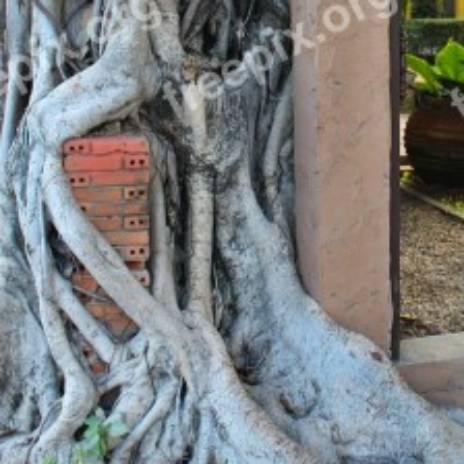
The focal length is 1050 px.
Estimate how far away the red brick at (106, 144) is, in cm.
420.3
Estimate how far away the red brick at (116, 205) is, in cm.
420.7
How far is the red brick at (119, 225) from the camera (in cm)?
421.1
